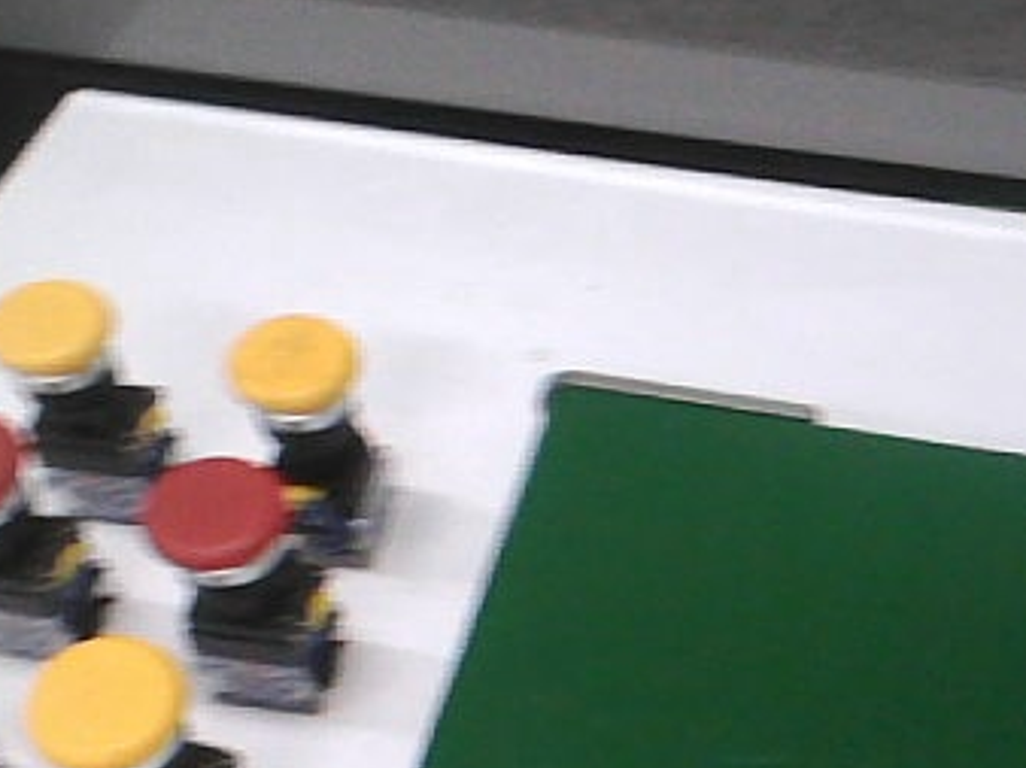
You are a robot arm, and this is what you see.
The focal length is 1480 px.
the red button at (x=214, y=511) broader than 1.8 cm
yes
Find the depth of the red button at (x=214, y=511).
Around 38.8 cm.
